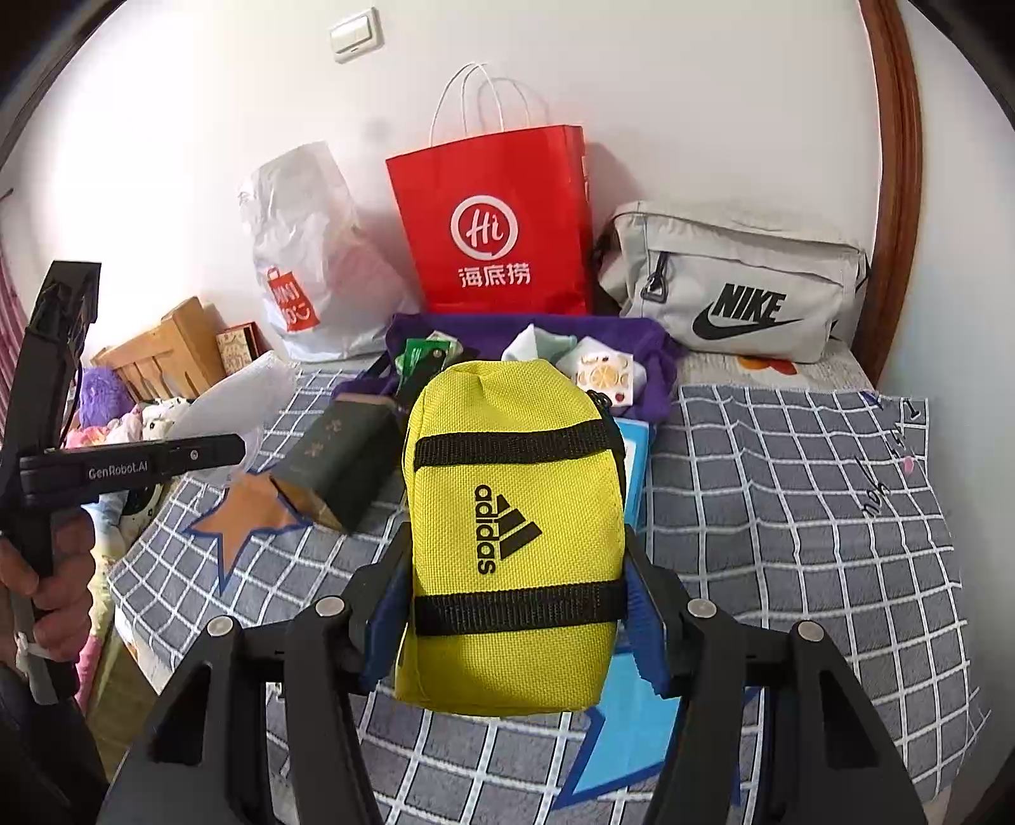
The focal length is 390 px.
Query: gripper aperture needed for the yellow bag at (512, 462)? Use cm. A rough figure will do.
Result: 5 centimetres.
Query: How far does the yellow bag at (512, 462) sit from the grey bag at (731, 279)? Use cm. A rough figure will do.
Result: 41 centimetres.
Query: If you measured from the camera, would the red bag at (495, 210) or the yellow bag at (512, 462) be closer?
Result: The yellow bag.
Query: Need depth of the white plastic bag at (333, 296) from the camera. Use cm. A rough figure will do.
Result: 45 centimetres.
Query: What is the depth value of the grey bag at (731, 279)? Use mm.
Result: 373 millimetres.
